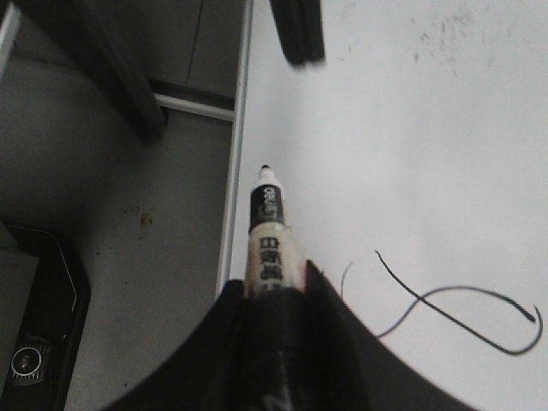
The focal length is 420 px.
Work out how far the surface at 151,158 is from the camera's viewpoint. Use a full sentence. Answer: The surface at 151,158 is at a depth of 123.1 cm.
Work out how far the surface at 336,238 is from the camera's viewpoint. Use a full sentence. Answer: The surface at 336,238 is at a depth of 37.5 cm.
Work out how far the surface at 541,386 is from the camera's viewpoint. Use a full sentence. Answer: The surface at 541,386 is at a depth of 24.7 cm.
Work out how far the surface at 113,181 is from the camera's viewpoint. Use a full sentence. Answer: The surface at 113,181 is at a depth of 118.0 cm.
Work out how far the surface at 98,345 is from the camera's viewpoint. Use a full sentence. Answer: The surface at 98,345 is at a depth of 103.3 cm.
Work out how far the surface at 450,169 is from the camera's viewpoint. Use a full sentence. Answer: The surface at 450,169 is at a depth of 32.4 cm.
